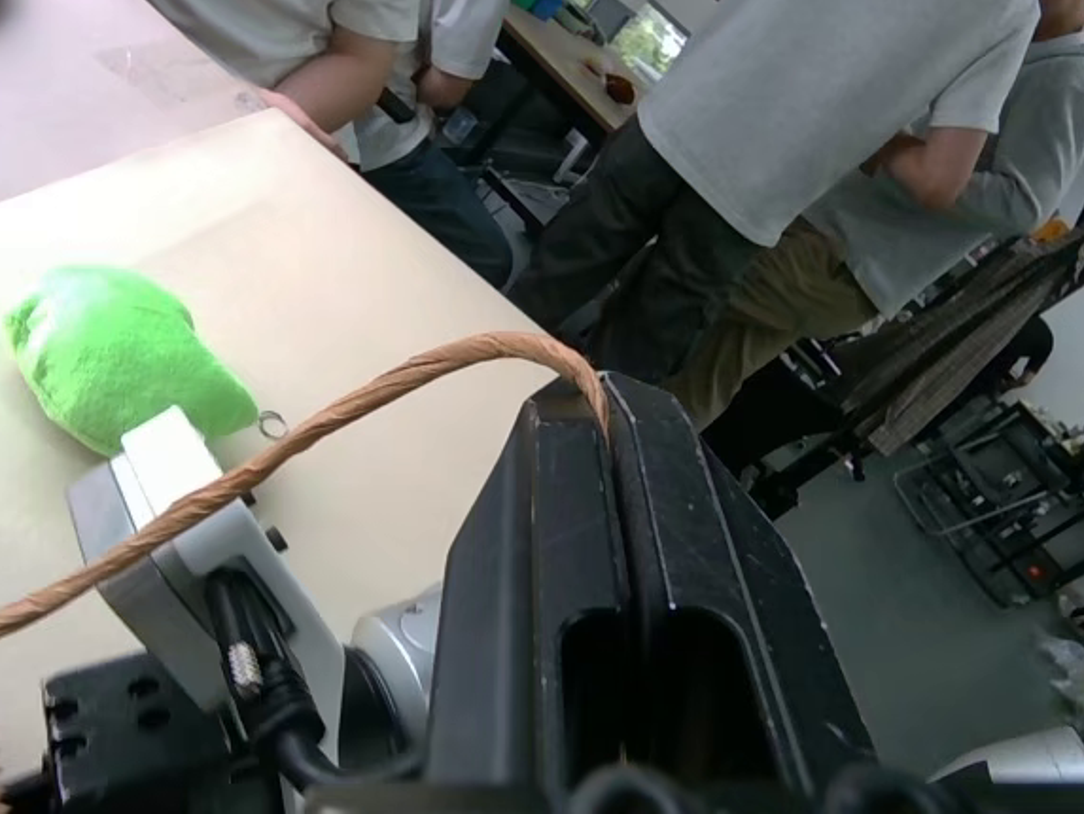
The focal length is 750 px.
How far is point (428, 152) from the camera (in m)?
1.25
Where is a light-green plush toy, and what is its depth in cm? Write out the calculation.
Pixel: (108, 351)
Endpoints: (53, 420), (190, 318)
Span in pixels = √((190 - 53)² + (420 - 318)²) = 171 px
Physical span ≈ 6.6 cm
Distance = focal length × physical span / span in pixels = 750 × 6.6 / 171 = 28.9 cm
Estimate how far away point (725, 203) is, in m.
1.09
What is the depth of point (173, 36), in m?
0.56
